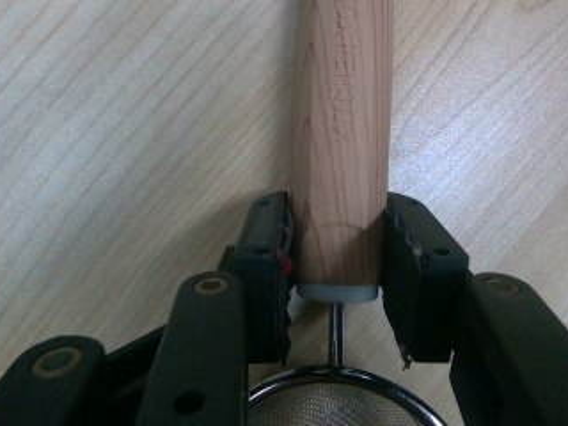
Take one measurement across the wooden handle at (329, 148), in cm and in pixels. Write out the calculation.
Physical span ≈ 2.0 cm
Opposite edges: (296, 147), (387, 150)
Span in pixels = √((387 − 296)² + (150 − 147)²) = 91 px
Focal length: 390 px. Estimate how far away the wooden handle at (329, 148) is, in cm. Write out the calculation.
Depth = focal length × physical span / span in pixels = 390 × 2.0 / 91 = 8.6 cm
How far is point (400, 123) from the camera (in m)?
0.112
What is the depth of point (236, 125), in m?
0.107
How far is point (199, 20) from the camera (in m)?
0.104
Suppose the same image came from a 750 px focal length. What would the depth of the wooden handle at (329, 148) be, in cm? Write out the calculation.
Depth = focal length × physical span / span in pixels = 750 × 2.0 / 91 = 16.5 cm
